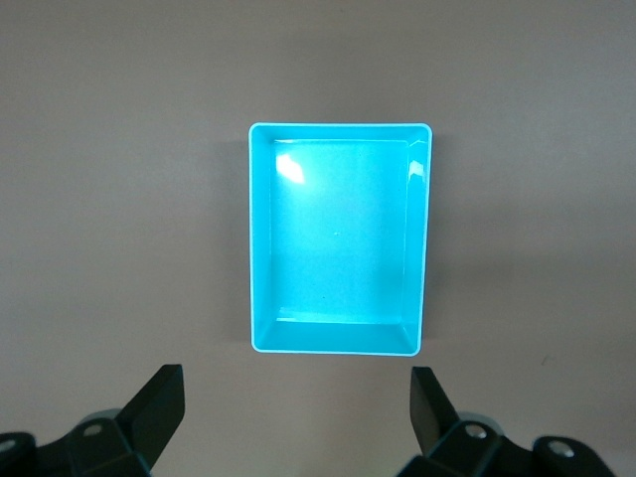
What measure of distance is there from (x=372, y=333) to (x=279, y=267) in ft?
0.601

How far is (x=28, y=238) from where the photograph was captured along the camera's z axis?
645mm

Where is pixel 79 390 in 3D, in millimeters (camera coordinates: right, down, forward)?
(-433, 265, 686)

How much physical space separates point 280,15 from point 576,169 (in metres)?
0.516

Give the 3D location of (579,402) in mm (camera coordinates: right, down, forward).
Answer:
(447, 277, 659)

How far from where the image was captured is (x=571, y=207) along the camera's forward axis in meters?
0.608

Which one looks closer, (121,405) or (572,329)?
(572,329)

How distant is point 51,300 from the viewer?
26.03 inches

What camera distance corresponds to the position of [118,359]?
674 mm

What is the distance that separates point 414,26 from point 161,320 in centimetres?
62.6

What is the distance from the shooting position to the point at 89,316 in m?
0.664

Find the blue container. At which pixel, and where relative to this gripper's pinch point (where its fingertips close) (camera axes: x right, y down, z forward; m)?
[338, 239], offset (0.038, -0.067, 0.465)

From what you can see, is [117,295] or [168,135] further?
[117,295]

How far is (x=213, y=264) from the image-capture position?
0.643 meters

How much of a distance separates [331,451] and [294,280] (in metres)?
0.323

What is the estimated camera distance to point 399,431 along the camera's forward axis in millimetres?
679

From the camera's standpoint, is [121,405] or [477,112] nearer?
[477,112]

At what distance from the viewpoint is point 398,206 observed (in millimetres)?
617
